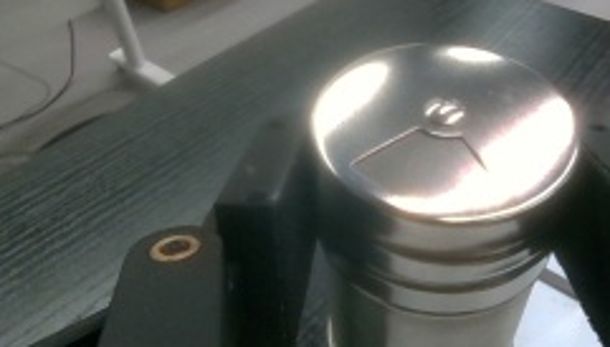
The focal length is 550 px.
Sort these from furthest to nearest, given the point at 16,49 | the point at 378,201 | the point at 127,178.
the point at 16,49 > the point at 127,178 > the point at 378,201

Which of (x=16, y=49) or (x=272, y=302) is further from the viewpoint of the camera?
(x=16, y=49)

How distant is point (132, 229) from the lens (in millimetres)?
222

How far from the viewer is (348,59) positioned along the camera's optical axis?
28.9 centimetres

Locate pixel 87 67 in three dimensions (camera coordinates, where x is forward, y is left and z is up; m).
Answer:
(2.022, 0.755, 0.378)

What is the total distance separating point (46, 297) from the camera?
20.5 centimetres

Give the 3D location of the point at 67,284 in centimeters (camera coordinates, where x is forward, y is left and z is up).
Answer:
(20.7, 8.2, -3.8)

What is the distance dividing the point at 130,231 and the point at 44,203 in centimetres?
4.4

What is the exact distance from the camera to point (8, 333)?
197 millimetres

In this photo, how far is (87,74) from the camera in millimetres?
1987

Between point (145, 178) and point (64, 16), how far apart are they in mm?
1608

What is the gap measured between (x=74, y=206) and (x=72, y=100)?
1.801m

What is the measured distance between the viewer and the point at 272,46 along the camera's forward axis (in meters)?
0.305

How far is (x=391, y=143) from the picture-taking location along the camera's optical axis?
0.076 meters

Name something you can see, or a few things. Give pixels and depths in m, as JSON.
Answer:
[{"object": "shaker", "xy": [436, 211], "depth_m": 0.067}]

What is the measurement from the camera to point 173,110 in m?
0.275

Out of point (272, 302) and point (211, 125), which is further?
point (211, 125)

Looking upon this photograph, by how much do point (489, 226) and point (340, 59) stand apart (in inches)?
9.16
